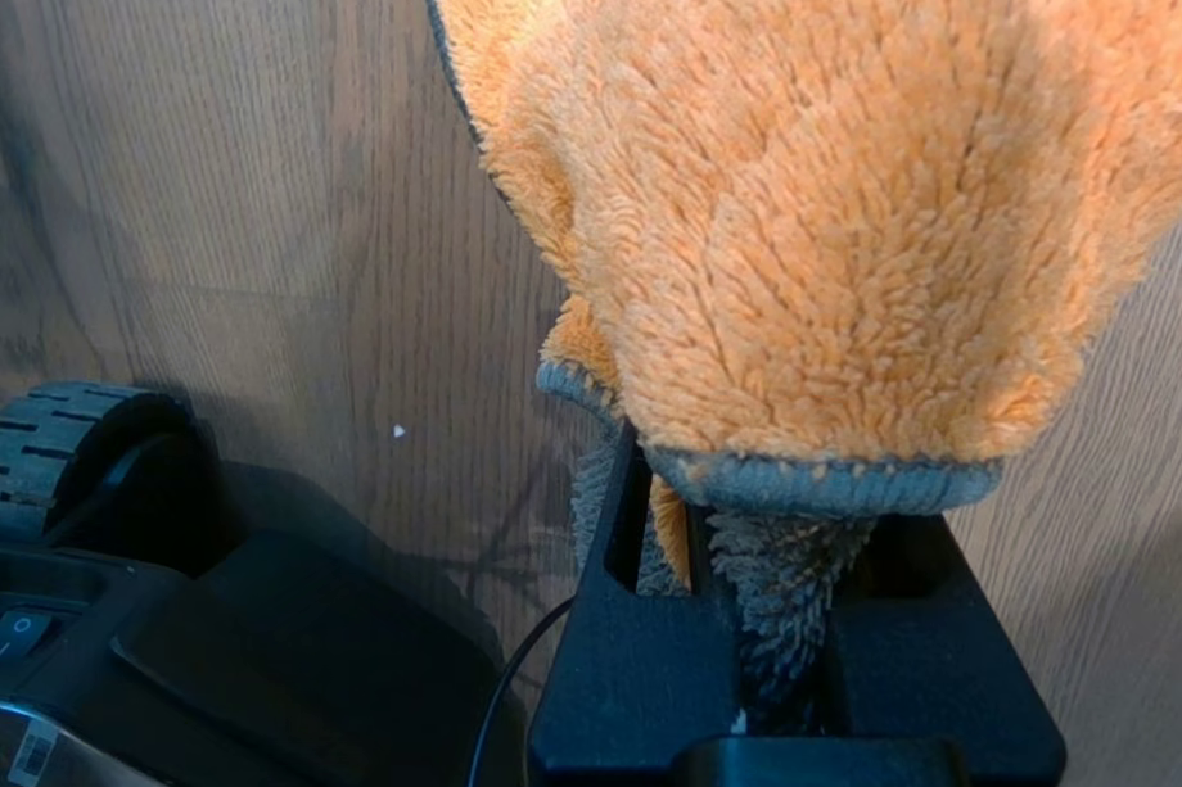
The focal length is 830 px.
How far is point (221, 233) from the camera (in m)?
0.447
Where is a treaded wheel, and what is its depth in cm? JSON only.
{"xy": [64, 430], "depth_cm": 41.0}
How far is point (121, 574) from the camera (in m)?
0.354
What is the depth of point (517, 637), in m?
0.556
